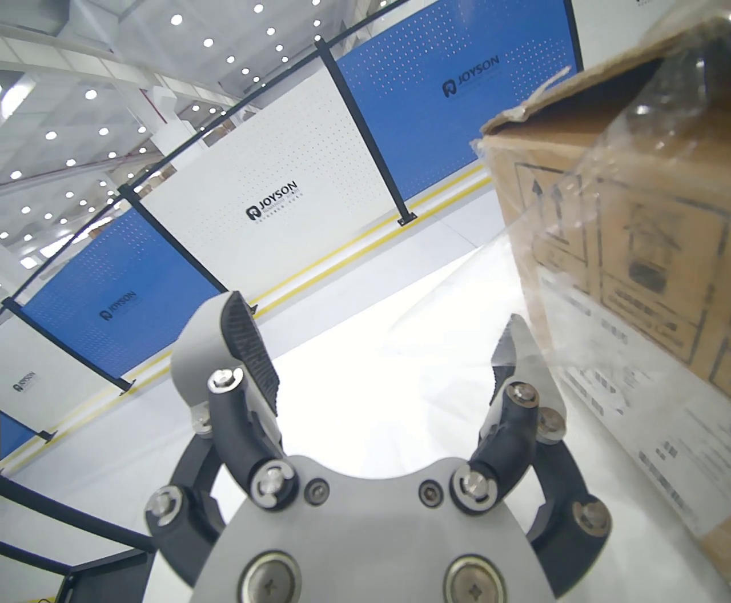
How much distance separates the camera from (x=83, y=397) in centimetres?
234.5

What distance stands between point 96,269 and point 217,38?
6.30m

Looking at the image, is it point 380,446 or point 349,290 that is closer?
point 380,446

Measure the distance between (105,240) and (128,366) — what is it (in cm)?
111.4

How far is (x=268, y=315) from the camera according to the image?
2.05 metres

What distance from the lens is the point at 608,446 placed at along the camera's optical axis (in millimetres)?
142

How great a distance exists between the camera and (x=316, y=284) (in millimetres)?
2058

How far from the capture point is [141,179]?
1607mm

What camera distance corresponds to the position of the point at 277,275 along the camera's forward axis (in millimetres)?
2118

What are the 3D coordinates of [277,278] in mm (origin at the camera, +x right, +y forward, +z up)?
(-738, 2133, 184)

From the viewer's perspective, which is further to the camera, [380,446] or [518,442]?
[380,446]

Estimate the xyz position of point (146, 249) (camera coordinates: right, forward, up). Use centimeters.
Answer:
(-153.1, 178.6, 35.6)

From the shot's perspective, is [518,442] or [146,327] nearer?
[518,442]

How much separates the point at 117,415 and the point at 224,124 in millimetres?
2352

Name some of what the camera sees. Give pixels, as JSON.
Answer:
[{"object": "box", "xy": [634, 239]}]

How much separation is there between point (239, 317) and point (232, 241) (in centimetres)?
208.0

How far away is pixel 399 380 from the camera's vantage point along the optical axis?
25.3 cm

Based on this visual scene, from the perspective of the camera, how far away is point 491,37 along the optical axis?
1.53 meters
